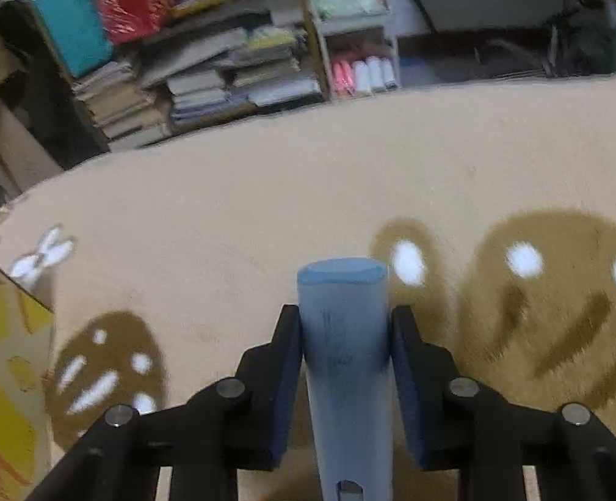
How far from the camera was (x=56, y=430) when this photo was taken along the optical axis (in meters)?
0.204

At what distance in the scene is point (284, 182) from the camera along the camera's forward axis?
0.291m

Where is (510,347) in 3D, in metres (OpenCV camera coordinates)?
(0.105, 0.053, 0.173)

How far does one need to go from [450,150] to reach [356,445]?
0.230m

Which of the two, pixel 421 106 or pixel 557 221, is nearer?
pixel 557 221

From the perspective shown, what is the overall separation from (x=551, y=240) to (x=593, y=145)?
0.400 ft

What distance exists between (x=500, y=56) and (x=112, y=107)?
1.196 m

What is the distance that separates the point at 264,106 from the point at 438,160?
836 millimetres

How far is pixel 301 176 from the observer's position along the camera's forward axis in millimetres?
291

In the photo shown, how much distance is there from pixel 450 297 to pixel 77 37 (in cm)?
98.9

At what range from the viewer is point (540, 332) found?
0.564 ft

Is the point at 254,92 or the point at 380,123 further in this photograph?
the point at 254,92

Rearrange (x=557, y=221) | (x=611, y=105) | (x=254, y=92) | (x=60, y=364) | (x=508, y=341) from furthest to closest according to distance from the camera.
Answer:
(x=254, y=92)
(x=611, y=105)
(x=60, y=364)
(x=557, y=221)
(x=508, y=341)

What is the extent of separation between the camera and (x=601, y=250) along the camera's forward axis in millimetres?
183

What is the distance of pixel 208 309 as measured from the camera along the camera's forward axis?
23.7 cm

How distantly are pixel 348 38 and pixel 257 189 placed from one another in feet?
2.927

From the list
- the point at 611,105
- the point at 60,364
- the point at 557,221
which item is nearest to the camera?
the point at 557,221

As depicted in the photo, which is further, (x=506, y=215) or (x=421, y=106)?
(x=421, y=106)

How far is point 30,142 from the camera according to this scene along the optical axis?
2.741ft

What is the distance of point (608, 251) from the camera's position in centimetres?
18.2

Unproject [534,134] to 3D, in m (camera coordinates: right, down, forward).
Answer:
(0.186, -0.094, 0.259)

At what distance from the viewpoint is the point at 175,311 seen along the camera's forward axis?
0.787 feet

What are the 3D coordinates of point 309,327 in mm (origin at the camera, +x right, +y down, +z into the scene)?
(0, 23, 113)
